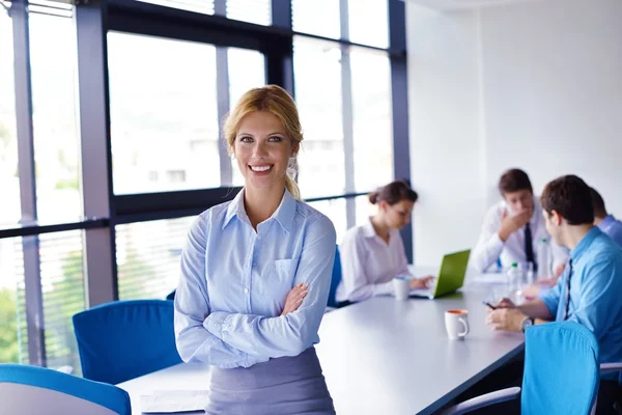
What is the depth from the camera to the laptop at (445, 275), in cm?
397.7
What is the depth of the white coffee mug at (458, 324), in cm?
302.7
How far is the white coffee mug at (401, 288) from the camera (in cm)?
393.6
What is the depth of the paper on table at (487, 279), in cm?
443.0
